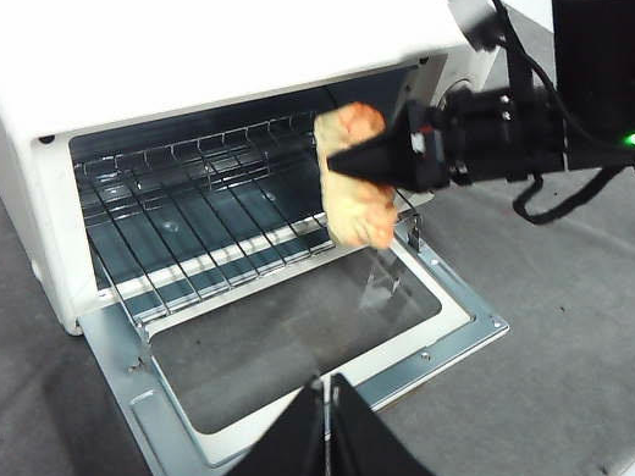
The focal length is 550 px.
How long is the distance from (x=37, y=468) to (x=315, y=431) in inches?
13.07

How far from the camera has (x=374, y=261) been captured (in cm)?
52.7

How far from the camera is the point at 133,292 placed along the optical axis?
404 millimetres

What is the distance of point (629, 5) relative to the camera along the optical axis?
10.56 inches

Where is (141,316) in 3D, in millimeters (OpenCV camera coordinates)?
(-126, 56, 397)

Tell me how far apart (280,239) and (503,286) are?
22.5 cm

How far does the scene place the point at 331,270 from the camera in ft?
1.673

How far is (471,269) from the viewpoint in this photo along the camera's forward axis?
54.4cm

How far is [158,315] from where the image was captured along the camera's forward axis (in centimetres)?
40.0

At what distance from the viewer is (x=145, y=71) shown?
0.313 metres

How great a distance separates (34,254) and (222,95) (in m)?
0.178

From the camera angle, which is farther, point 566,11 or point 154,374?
point 154,374

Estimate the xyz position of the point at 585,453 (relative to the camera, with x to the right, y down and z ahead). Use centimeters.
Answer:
(20.9, 16.8, 42.5)

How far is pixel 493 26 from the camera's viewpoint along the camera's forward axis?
13.15 inches

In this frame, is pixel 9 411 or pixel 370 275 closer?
pixel 9 411

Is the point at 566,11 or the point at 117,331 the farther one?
the point at 117,331

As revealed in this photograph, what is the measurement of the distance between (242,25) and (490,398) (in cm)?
33.8

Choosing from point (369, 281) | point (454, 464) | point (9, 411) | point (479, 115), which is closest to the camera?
point (479, 115)

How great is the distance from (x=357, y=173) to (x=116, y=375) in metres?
0.208

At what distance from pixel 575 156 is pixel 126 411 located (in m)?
0.314

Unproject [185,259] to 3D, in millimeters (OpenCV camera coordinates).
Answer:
(-109, 18, 459)

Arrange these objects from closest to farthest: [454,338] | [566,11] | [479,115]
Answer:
1. [566,11]
2. [479,115]
3. [454,338]

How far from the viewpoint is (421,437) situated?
1.347 feet
